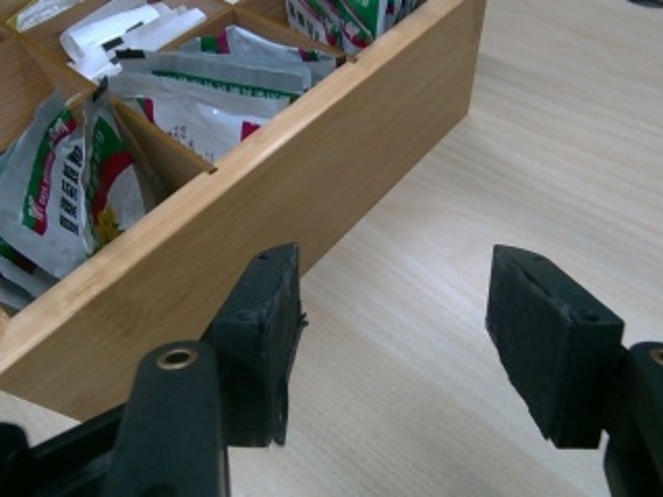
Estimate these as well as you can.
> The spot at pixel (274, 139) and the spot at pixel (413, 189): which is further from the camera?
The spot at pixel (413, 189)
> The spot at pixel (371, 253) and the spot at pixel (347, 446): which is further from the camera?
The spot at pixel (371, 253)
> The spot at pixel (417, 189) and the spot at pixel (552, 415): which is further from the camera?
The spot at pixel (417, 189)
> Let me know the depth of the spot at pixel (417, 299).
~7.5 inches
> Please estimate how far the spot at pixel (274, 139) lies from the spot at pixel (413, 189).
~3.8 inches
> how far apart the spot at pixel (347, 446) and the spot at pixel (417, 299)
~2.6 inches
